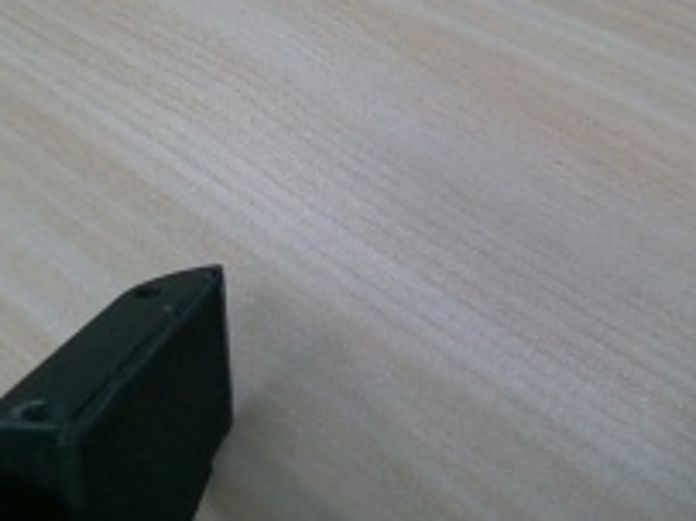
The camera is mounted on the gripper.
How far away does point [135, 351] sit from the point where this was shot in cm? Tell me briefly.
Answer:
Relative to the camera, point [135, 351] sits at a depth of 7.3 centimetres.
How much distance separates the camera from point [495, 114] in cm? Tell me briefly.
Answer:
The z-distance from the camera to point [495, 114] is 12.9 centimetres.
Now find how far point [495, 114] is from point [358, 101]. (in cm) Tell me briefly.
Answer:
The distance separating point [358, 101] and point [495, 114] is roughly 2.5 centimetres.
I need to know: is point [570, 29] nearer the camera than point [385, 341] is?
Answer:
no
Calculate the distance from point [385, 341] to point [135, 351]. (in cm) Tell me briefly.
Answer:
A straight line from point [385, 341] to point [135, 351] would be 4.7 centimetres long.
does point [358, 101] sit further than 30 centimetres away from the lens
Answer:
no
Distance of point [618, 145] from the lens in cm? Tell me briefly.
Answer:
In camera coordinates, point [618, 145] has a depth of 12.3 centimetres.
